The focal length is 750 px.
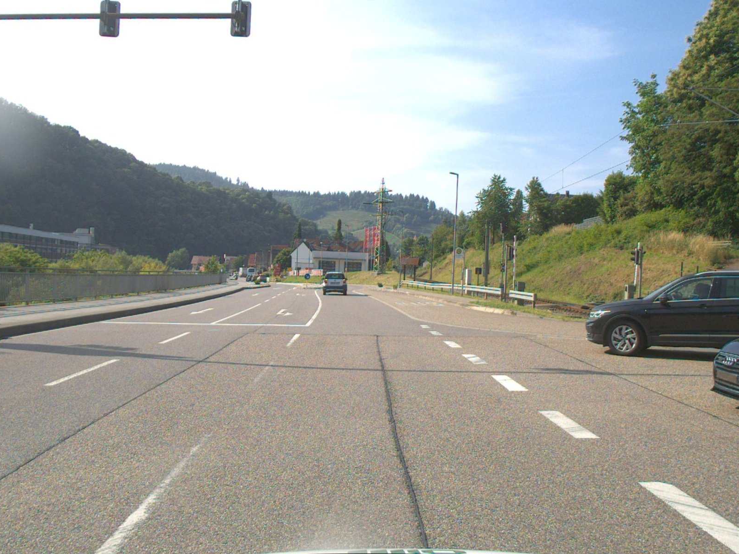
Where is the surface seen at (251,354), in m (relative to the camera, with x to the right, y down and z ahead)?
(-2.23, 1.39, 14.04)

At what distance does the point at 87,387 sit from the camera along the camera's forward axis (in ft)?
31.9

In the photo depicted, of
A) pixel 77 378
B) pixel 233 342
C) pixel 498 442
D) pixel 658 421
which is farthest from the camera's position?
pixel 233 342

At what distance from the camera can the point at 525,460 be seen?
621cm

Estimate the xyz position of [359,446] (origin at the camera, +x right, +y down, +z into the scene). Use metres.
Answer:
(-0.09, 1.46, 6.73)

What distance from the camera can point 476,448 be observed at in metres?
6.63

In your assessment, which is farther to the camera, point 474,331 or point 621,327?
point 474,331

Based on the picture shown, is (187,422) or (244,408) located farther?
(244,408)

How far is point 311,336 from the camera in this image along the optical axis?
59.1 feet

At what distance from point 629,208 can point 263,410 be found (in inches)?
2510

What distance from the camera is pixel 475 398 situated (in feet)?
31.0

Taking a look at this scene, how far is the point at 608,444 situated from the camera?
696 cm

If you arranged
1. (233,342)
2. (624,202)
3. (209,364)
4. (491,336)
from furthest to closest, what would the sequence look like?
(624,202), (491,336), (233,342), (209,364)

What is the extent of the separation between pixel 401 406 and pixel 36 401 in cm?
424

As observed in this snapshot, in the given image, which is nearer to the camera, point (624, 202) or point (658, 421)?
point (658, 421)

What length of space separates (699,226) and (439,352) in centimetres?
4029

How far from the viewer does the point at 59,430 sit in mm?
7194

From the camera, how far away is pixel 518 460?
245 inches

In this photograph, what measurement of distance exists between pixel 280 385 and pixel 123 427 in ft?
10.6

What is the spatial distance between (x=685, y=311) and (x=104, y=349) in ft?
36.5

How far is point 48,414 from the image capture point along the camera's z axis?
7851 millimetres

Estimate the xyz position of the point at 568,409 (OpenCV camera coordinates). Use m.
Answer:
(2.35, 1.49, 8.81)

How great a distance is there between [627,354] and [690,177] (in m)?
33.8
